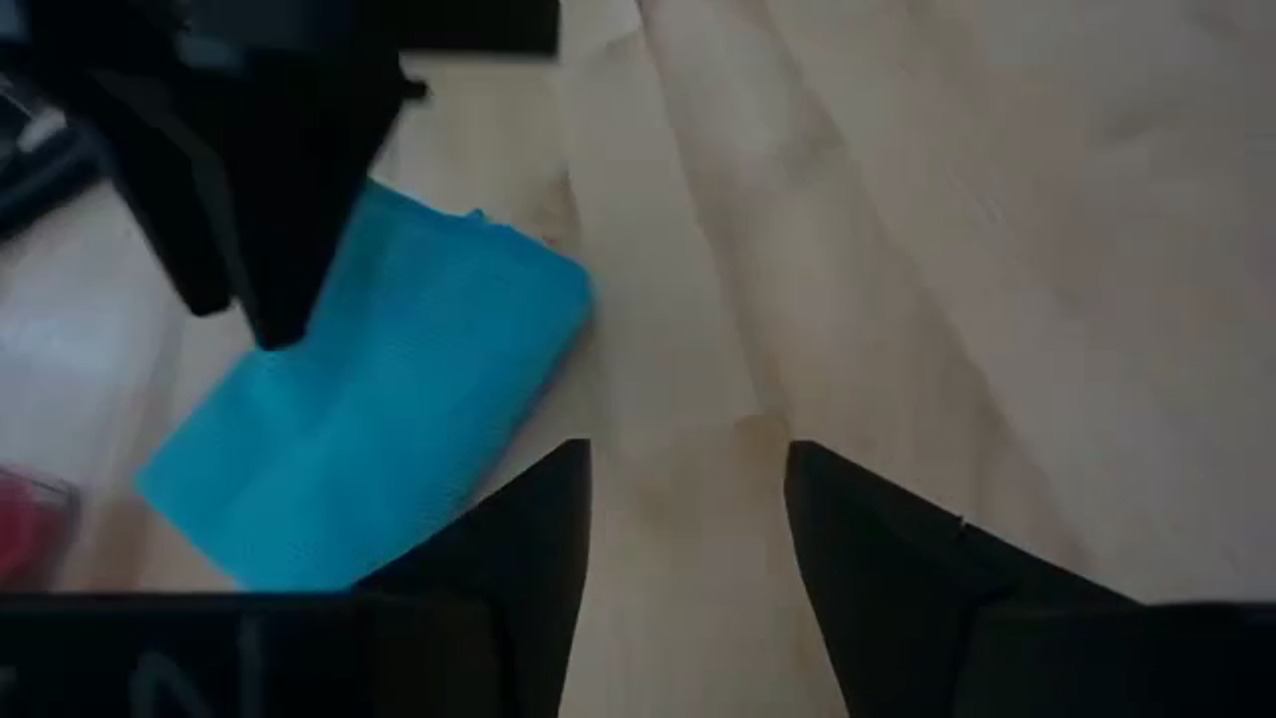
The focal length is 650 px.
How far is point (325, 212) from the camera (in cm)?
15.9
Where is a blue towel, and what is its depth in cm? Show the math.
Position in the image: (325, 461)
Endpoints: (233, 576), (509, 229)
Apparent size = √((509 - 233)² + (576 - 229)²) = 443 px
Real size ≈ 12.5 cm
Depth = focal length × real size / apparent size = 650 × 12.5 / 443 = 18.3 cm
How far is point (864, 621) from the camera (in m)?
0.079
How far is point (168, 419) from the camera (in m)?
0.278
